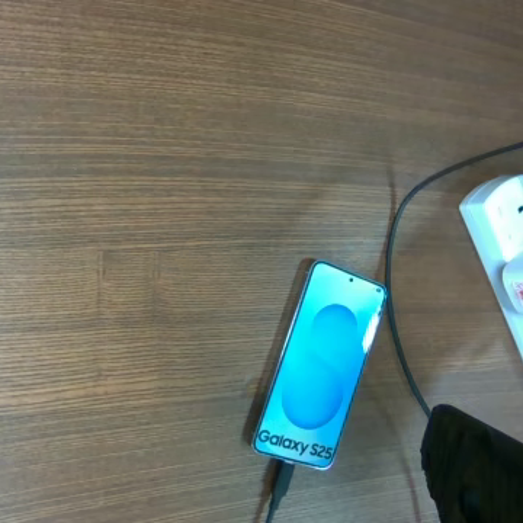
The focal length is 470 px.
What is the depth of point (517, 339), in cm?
41.9
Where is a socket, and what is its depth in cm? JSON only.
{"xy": [501, 209], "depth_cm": 37.5}
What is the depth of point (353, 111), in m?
0.360
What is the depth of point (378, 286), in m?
0.359
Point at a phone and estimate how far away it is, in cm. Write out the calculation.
Position in the image: (340, 304)
Endpoints: (289, 461), (351, 274)
Apparent size = sqrt((351 - 289)**2 + (461 - 274)**2) = 197 px
Real size ~ 14.5 cm
Distance = focal length * real size / apparent size = 470 * 14.5 / 197 = 34.6 cm
